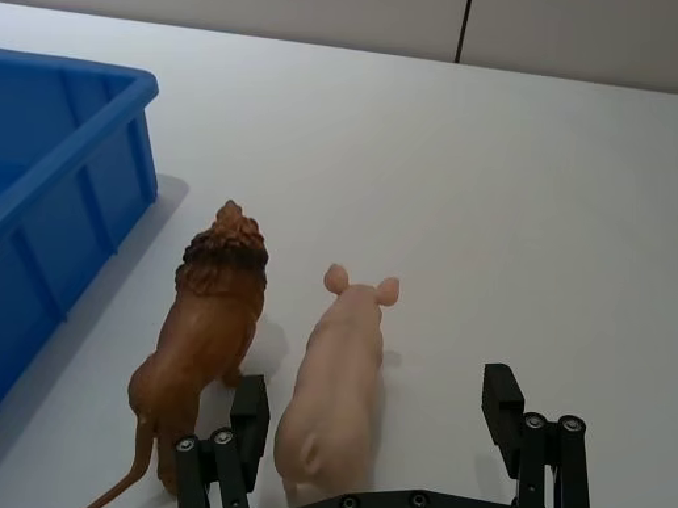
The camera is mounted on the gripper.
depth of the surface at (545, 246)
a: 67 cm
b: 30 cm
b
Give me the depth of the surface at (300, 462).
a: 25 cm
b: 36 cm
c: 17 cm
c
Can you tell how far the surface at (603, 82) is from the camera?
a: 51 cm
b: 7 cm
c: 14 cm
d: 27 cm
a
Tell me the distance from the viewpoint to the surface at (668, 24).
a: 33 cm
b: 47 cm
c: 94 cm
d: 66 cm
b
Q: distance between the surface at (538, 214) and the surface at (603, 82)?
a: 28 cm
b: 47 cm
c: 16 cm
a
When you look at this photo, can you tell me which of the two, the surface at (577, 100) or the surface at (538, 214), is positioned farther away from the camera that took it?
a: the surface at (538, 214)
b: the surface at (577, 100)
b
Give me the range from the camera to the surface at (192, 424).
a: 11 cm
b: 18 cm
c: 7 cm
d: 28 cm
b
